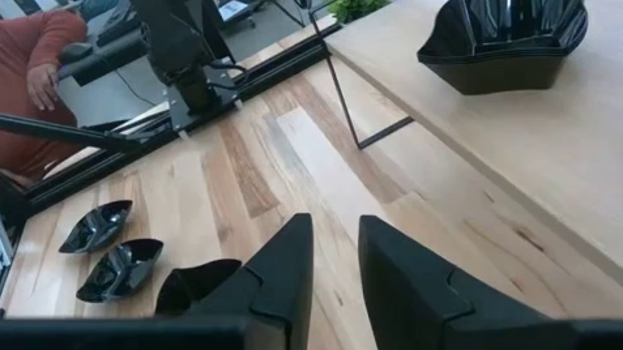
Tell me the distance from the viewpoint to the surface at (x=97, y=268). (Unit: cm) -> 50.7cm
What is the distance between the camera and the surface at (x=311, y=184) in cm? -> 52.0cm
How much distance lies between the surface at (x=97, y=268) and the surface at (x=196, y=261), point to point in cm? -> 12.9cm
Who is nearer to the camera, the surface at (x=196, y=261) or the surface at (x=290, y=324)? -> the surface at (x=290, y=324)
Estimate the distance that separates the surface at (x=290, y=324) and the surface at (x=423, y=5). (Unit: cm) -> 41.4cm
